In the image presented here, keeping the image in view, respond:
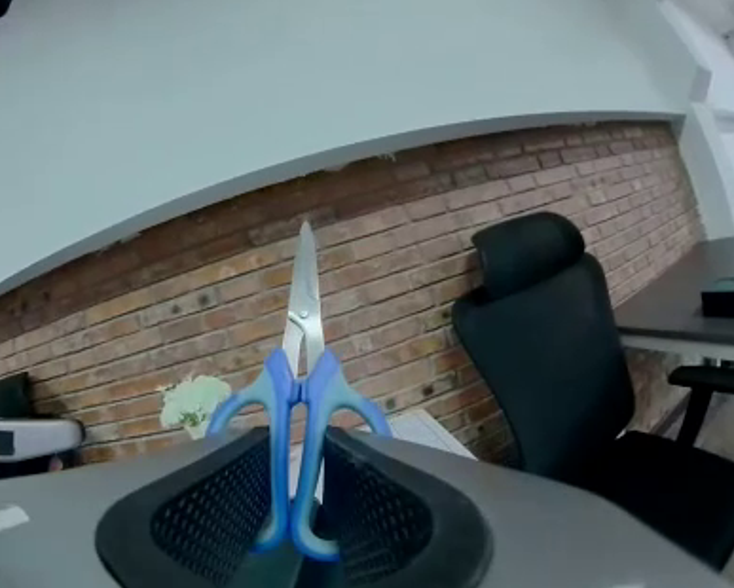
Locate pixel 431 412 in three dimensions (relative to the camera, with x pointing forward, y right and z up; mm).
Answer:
(770, 184, -321)

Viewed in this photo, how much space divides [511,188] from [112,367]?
51.08 inches

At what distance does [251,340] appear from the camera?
0.676 meters

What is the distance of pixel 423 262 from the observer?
781 millimetres

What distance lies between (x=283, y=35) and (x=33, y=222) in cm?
85.7

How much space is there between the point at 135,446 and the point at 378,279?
2.761 ft

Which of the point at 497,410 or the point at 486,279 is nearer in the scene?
the point at 486,279

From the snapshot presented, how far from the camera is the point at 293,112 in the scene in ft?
1.918

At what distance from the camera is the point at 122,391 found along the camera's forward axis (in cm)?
58.8

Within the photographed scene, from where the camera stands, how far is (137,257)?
2.007ft

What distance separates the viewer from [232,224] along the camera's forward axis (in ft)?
2.212

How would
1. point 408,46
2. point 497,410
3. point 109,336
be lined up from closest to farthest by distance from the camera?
point 109,336 → point 408,46 → point 497,410

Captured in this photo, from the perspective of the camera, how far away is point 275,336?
690 millimetres

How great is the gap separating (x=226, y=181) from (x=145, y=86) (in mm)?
398

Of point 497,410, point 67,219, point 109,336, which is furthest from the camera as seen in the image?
point 497,410

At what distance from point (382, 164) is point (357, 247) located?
25.1cm

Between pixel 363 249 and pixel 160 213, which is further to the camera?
pixel 363 249

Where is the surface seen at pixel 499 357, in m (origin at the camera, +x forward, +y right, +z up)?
(0.681, 0.321, -0.150)

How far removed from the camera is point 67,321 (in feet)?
1.808

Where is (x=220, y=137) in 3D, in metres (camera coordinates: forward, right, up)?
(0.545, -0.318, 0.364)

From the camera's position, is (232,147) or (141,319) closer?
(232,147)

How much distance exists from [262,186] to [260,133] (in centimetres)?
15.6

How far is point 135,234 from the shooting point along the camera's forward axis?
611mm
